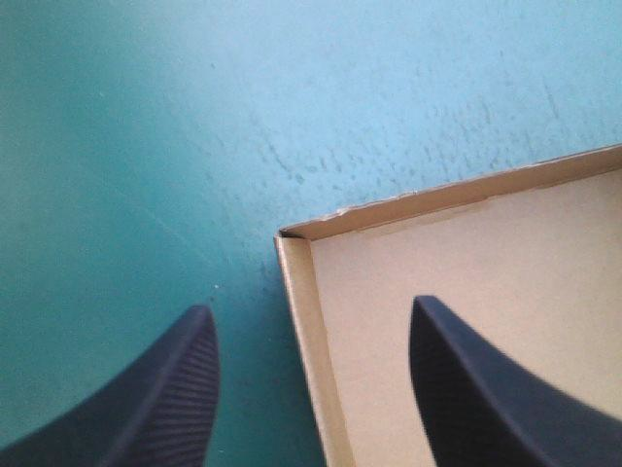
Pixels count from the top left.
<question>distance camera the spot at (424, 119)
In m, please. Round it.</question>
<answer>0.34</answer>
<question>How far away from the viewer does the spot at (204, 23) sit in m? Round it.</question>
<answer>0.34</answer>
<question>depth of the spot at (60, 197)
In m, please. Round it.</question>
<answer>0.32</answer>
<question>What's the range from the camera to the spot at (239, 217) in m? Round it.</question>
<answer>0.33</answer>
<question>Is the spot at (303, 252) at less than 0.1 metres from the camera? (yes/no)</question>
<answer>No</answer>
